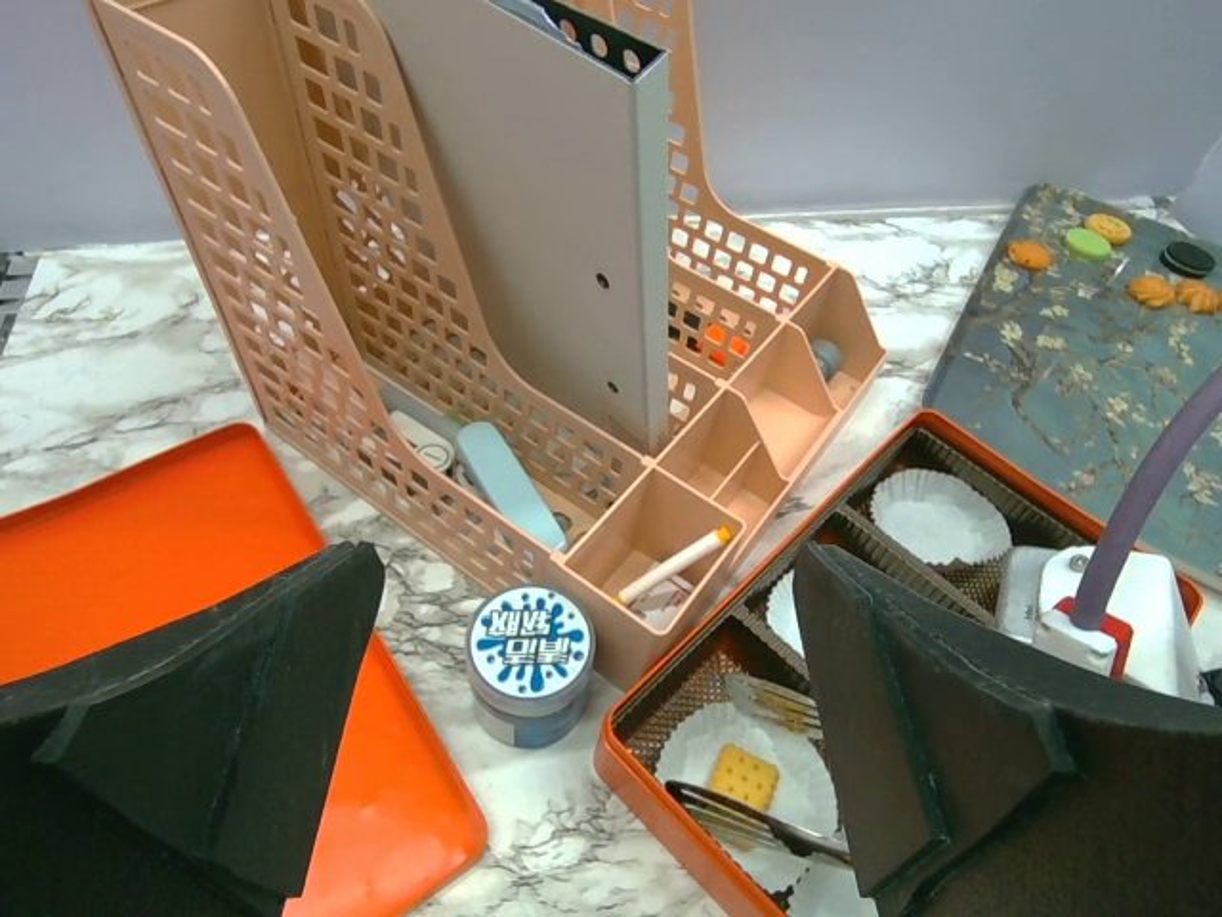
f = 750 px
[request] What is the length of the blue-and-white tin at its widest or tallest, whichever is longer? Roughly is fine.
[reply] About 9 centimeters.
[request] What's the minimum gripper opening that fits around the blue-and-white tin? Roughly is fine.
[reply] About 6 centimeters across.
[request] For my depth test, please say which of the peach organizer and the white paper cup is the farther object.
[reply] The peach organizer is farther.
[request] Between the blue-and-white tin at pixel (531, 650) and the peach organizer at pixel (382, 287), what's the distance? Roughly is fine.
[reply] 25 centimeters or so.
